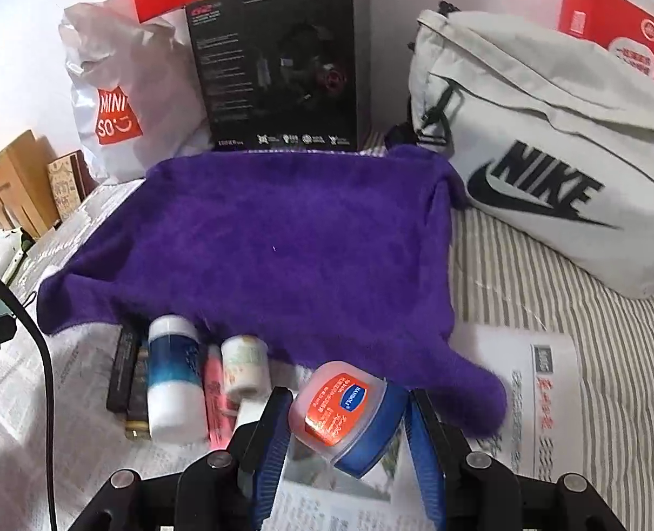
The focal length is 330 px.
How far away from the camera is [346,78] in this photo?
1.117 ft

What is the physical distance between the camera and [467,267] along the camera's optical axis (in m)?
0.252

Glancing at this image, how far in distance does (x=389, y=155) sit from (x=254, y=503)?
325 mm

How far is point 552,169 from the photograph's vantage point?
0.212 metres

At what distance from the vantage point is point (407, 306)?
8.70 inches

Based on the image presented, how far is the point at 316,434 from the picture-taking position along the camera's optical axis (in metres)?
0.097

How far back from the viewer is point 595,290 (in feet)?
0.732

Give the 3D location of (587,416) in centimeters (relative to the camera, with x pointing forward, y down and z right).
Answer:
(14.8, 9.2, 16.8)

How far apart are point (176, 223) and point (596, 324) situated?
0.403 m

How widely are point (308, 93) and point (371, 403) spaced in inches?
14.53

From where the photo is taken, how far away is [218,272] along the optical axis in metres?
0.264

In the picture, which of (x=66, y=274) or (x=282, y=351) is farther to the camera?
(x=66, y=274)

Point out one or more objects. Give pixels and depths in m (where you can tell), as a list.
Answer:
- small white pot (245, 367): 0.175 m
- bed (640, 431)
- orange label (342, 415): 0.099 m
- pink tube (218, 394): 0.180 m
- purple towel (278, 248): 0.278 m

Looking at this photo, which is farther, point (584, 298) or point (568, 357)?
point (584, 298)

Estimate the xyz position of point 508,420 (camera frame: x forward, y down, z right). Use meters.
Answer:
(0.155, 0.087, 0.105)

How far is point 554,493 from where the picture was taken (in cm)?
5.1

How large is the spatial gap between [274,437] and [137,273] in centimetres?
26.0

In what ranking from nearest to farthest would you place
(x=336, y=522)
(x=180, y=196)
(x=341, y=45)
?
(x=336, y=522) < (x=341, y=45) < (x=180, y=196)
